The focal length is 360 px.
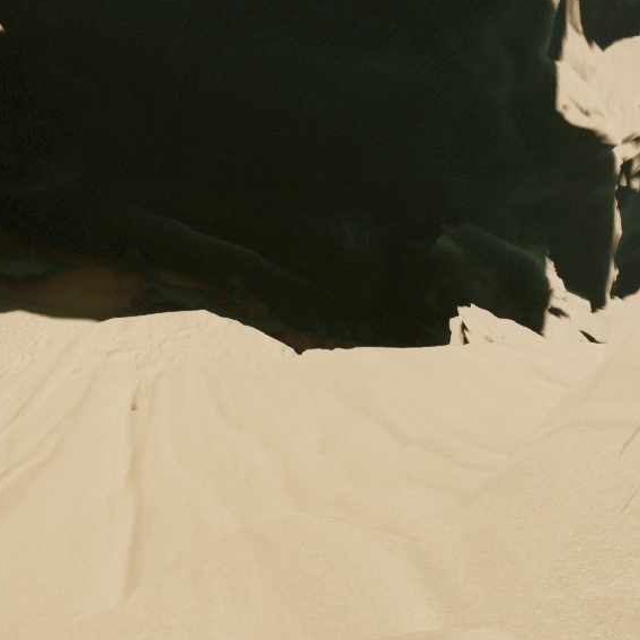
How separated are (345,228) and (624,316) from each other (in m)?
33.4

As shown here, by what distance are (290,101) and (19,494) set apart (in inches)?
921

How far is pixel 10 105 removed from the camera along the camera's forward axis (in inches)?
788

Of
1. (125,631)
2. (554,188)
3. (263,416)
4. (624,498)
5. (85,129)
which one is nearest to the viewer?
(624,498)

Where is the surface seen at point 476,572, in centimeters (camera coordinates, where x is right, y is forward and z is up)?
(116, 270, -187)

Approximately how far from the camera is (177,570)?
301cm

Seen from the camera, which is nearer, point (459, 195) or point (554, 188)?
point (459, 195)

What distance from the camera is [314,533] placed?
10.7 feet

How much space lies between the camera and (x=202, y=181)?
72.2ft

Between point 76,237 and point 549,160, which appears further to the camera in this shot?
point 549,160

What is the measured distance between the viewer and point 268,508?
16.0ft

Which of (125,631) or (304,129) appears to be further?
(304,129)

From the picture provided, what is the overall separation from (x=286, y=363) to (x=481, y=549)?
26.2 feet

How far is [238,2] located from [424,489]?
77.4 ft

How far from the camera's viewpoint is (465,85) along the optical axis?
981 inches

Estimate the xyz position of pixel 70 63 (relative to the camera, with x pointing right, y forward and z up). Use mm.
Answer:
(-12588, 18355, 13001)

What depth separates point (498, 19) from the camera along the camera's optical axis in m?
23.0

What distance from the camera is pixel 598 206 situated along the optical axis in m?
36.5

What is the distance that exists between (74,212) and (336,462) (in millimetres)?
24337

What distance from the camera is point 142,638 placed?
2.44 m

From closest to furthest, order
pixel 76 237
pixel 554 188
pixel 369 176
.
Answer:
pixel 76 237 → pixel 369 176 → pixel 554 188

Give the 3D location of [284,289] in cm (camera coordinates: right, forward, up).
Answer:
(-280, 2922, 254)

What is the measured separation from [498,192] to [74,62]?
32.4 meters
